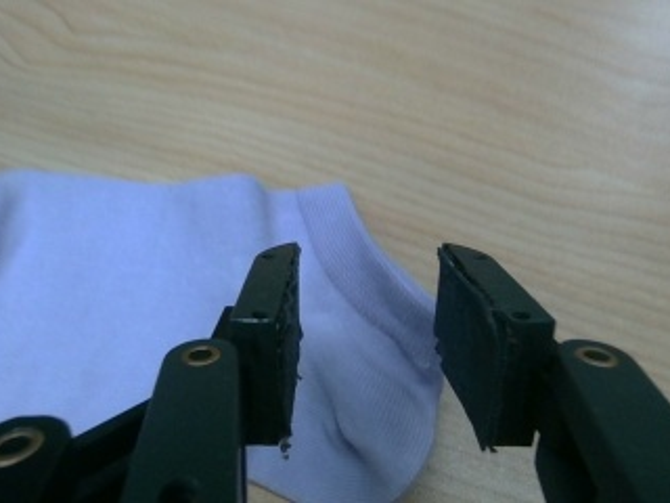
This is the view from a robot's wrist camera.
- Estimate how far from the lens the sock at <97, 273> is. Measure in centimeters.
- 13.7 cm
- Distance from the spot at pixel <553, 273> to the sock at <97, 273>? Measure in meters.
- 0.141 m
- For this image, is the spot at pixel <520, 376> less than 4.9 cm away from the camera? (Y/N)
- N
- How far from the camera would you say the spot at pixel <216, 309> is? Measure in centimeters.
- 11.8 cm
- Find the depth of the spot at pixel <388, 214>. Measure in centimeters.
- 15.4 cm
